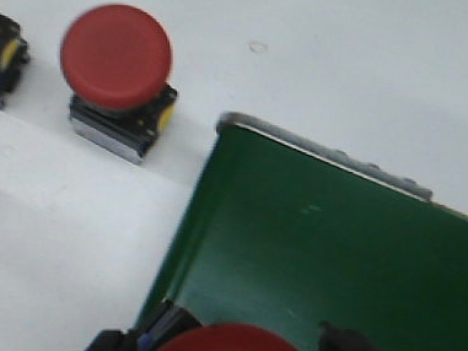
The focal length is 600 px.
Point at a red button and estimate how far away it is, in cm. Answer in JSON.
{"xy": [116, 54], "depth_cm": 20.6}
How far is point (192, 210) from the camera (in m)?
0.210
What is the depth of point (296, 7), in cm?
30.2
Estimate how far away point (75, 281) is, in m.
0.264
